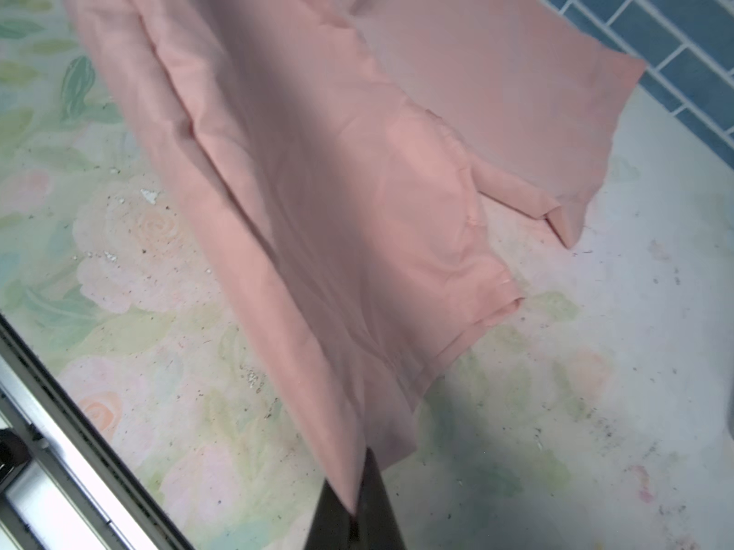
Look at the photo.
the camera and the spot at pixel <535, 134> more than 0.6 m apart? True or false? False
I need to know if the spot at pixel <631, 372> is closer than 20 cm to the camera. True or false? False
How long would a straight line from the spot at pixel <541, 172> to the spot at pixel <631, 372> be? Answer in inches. 8.3 in
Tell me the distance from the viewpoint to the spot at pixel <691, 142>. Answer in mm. 461 mm
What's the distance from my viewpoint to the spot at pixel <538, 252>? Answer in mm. 331 mm
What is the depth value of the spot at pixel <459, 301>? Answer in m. 0.281 m
